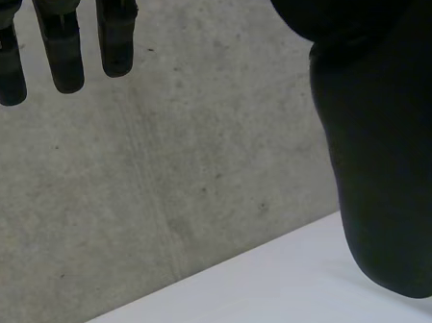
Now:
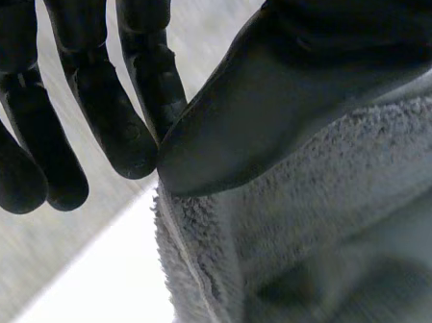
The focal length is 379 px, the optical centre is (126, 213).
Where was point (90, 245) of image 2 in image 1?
[114, 307]
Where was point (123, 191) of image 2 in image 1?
[164, 268]
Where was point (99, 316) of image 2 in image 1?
out of view
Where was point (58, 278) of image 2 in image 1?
out of view
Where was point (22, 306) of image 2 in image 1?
out of view
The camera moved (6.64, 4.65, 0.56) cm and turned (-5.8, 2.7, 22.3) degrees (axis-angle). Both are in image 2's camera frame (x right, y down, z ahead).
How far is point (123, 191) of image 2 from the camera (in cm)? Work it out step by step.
Match in image 1: (164, 268)
Lens distortion: small
Without the rotation = (164, 268) rotated by (5.8, -2.7, -22.3) degrees = (157, 215)
Disparity in x = 157 - 123 = 34 px
Pixels from centre = 157 - 126 = 31 px
Depth = (focal length * move right - pixels from centre * move ahead) / disparity = (379 * 6.64 - 31 * 0.56) / 34 = (2516.56 - 17.36) / 34 = 2499.2 / 34 = 73.5 cm
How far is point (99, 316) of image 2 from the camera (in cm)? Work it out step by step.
Match in image 1: out of view, so can't triangulate
Estimated depth ~ 49.5 cm
